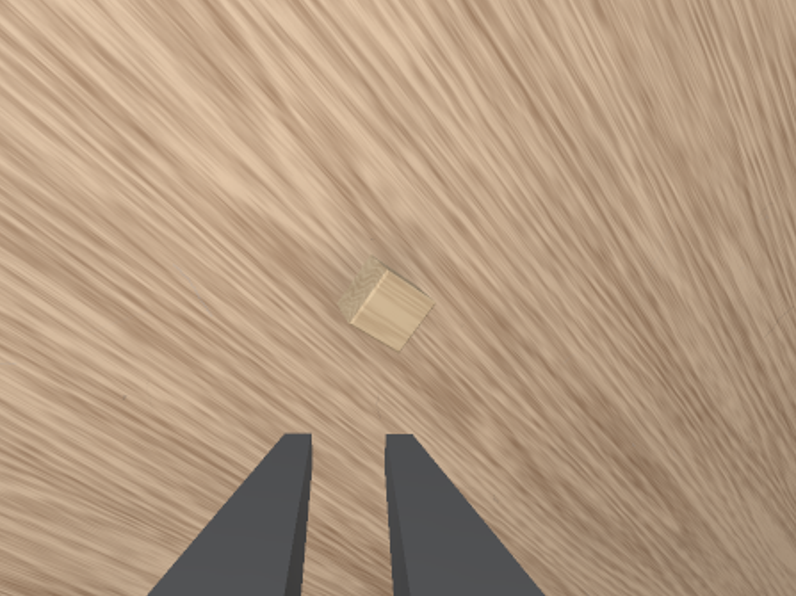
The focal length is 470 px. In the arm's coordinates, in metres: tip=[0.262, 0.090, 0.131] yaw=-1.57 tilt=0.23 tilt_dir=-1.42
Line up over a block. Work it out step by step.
Block: at (385, 305)
Where the gripper would land: (295, 301)
Error right in the picture: about 0.034 m
Error up in the picture: about 0.005 m
Picture right, in the arm's axes = (cos(yaw), sin(yaw)) = (cos(-1.57), sin(-1.57)) = (0.001, -1.000)
Picture up, in the arm's axes = (-sin(yaw), cos(yaw)) = (1.000, 0.001)
Move = error right * picture right + error up * picture up = 0.034 * (0.001, -1.000) + 0.005 * (1.000, 0.001) = (0.005, -0.034) m
Goal = tip + move = (0.262, 0.090) + (0.005, -0.034) = (0.267, 0.056) m
Length of the move = sqrt(0.005^2 + (-0.034)^2) = 0.034 m
Lined up before the move (within 0.02 m)? 0.034 >= 0.02, so no
